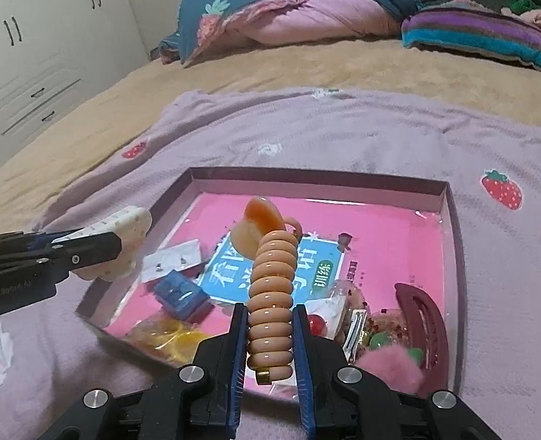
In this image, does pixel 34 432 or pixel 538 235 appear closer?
pixel 34 432

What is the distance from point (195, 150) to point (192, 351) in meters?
0.342

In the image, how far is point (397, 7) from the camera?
35.37 inches

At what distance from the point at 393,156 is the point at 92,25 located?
8.658 ft

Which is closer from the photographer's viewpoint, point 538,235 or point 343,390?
point 343,390

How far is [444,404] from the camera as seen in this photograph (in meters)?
0.057

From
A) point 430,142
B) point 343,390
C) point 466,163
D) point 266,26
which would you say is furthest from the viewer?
point 266,26

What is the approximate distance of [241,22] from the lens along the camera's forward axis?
1.019 metres

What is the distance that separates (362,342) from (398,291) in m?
0.058

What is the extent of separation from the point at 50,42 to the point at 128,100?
154.9 centimetres

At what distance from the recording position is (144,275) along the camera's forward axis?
0.947 ft

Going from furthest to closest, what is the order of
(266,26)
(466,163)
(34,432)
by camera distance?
(266,26)
(466,163)
(34,432)

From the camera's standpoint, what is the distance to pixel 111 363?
228mm

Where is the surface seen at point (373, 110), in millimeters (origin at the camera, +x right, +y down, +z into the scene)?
(171, -184, 481)

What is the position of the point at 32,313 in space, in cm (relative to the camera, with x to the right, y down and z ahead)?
(-28.7, 10.7, 28.4)

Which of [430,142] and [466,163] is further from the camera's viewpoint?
[430,142]

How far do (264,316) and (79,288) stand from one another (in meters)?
0.290

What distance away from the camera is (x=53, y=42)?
1613mm

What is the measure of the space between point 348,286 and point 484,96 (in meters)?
0.581

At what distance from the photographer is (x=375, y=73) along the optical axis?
665mm

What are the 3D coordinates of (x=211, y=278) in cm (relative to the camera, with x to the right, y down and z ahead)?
(-5.5, 5.4, 28.2)

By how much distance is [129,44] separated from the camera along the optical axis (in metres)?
2.252

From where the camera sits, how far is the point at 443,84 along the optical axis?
579 millimetres
